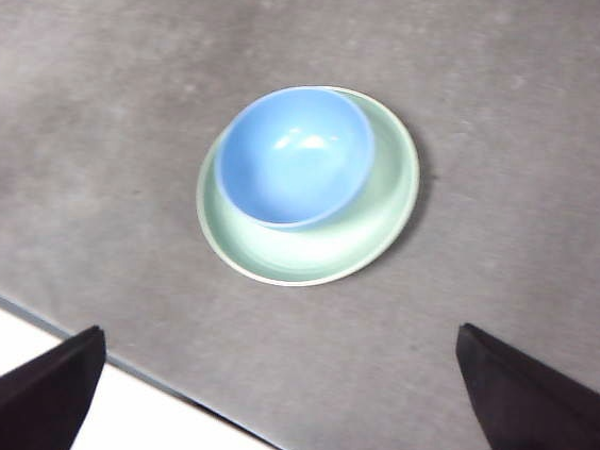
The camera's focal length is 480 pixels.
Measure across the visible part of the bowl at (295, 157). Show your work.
Real size ≈ 13.2 cm
Opposite edges: (241, 210), (351, 101)
Size in the image = √((351 - 241)² + (210 - 101)²) = 155 px
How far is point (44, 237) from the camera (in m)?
0.511
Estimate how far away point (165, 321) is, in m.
0.436
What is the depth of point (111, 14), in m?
0.624
